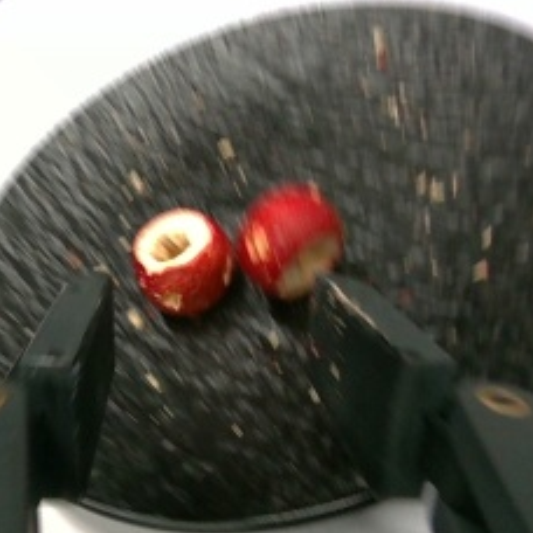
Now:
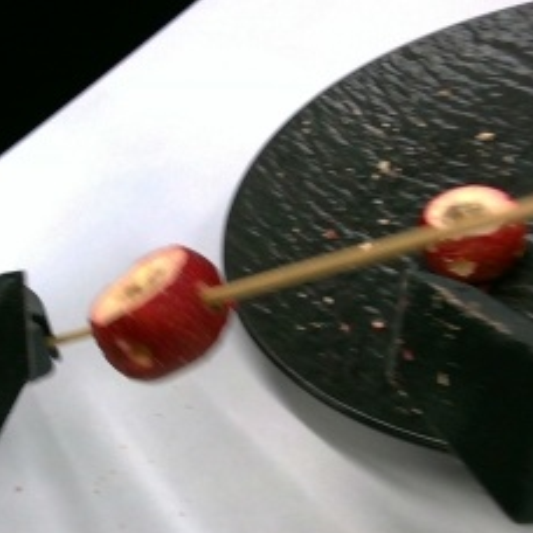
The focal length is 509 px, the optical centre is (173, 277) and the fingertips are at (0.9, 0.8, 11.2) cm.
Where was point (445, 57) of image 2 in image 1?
[204, 64]
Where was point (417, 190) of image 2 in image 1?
[160, 208]
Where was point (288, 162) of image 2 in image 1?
[47, 180]
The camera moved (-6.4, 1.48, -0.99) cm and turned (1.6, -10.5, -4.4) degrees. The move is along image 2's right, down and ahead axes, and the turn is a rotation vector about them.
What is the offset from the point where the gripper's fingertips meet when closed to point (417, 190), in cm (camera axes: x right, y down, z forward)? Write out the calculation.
In image 1: (160, 208)
Lens distortion: small
Corrected for the turn = (160, 208) rotated by (-1.6, 10.5, 4.4) degrees = (259, 224)
Disparity in x = 259 - 417 = -158 px
Pixels from centre = 259 - 173 = 86 px
Depth = (focal length * move right - pixels from centre * move ahead) / disparity = (509 * (-6.4) - 86 * (-0.99)) / (-158) = (-3257.6 - (-85.14)) / (-158) = -3172.46 / (-158) = 20.1 cm
Right of the camera = (x - centre x) * depth / focal length = (417 - 173) * 20.1 / 509 = 9.6 cm
Down from the camera = (y - centre y) * depth / focal length = (190 - 277) * 20.1 / 509 = -3.4 cm
From the fingertips = (right, down, depth) - fingertips = (9.6, -3.4, 20.1) - (0.9, 0.8, 11.2) = (8.7, -4.2, 8.9) cm
Between the fingers? no
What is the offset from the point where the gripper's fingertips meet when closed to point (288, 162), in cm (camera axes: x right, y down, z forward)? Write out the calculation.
In image 1: (47, 180)
Lens distortion: small
Corrected for the turn = (47, 180) rotated by (-1.6, 10.5, 4.4) degrees = (150, 191)
Disparity in x = 150 - 288 = -138 px
Pixels from centre = 150 - 173 = -23 px
Depth = (focal length * move right - pixels from centre * move ahead) / disparity = (509 * (-6.4) - (-23) * (-0.99)) / (-138) = (-3257.6 - 22.77) / (-138) = -3280.37 / (-138) = 23.8 cm
Right of the camera = (x - centre x) * depth / focal length = (288 - 173) * 23.8 / 509 = 5.4 cm
Down from the camera = (y - centre y) * depth / focal length = (162 - 277) * 23.8 / 509 = -5.4 cm
From the fingertips = (right, down, depth) - fingertips = (5.4, -5.4, 23.8) - (0.9, 0.8, 11.2) = (4.5, -6.2, 12.6) cm
Between the fingers? no
